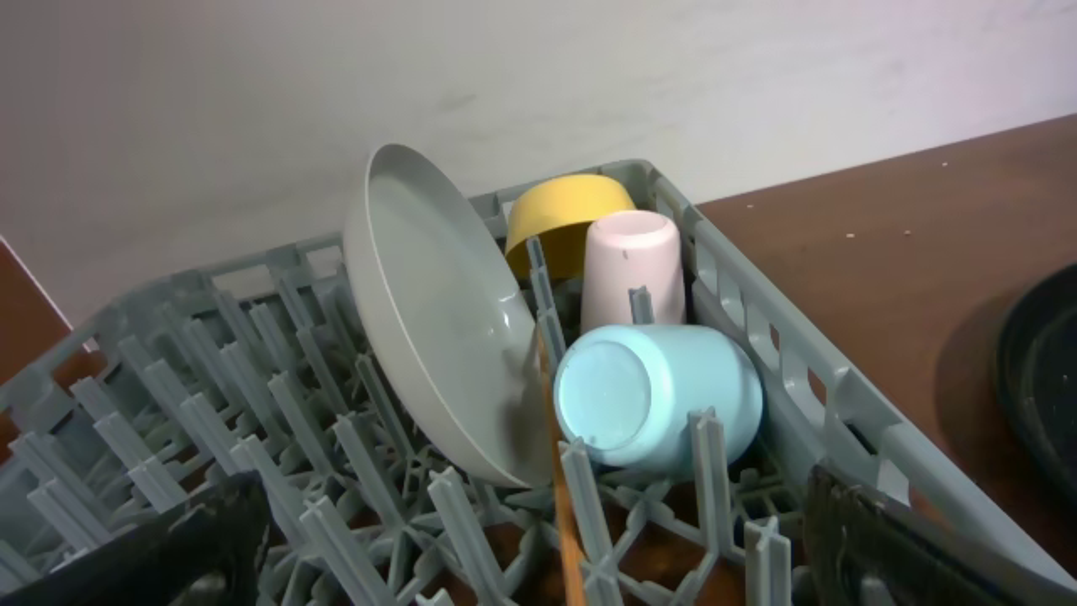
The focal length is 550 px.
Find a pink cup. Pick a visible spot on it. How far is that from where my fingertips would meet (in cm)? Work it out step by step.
Where the fingertips would meet: pixel (535, 498), depth ≈ 9.5 cm
Pink cup: pixel (633, 238), depth ≈ 33.0 cm
Ahead = object depth − fingertip depth = 33.0 − 9.5 = 23.5 cm
Right of the fingertips ≈ 5.7 cm
Down from the fingertips ≈ -7.4 cm
Straight-line distance = √(ahead² + right² + down²) = √(23.5² + 5.7² + (-7.4)²) = 25.3 cm
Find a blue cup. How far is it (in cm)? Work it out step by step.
Location: (648, 372)
Edge pixels: (657, 325), (657, 470)
Apparent span = 470 − 325 = 145 px
True span ≈ 6.0 cm
Distance from the camera = focal length × true span ÷ apparent span = 550 × 6.0 ÷ 145 = 22.8 cm
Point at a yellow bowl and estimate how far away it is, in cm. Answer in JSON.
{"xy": [566, 202], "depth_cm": 39.8}
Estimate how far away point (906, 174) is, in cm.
57.1
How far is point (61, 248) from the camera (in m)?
0.590
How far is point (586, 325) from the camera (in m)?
0.363
